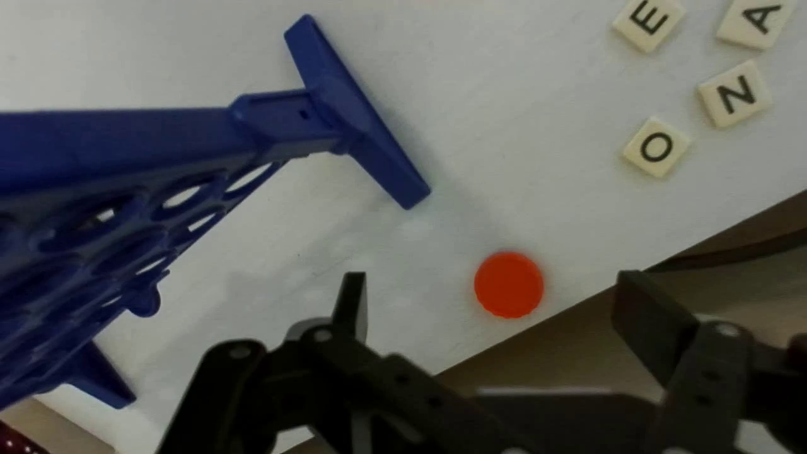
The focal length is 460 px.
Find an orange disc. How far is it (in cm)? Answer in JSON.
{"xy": [508, 279], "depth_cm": 21.6}
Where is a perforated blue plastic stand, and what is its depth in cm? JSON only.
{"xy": [124, 180], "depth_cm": 10.7}
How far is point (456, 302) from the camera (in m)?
0.233
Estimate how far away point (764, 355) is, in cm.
11.3
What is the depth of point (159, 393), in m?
0.317
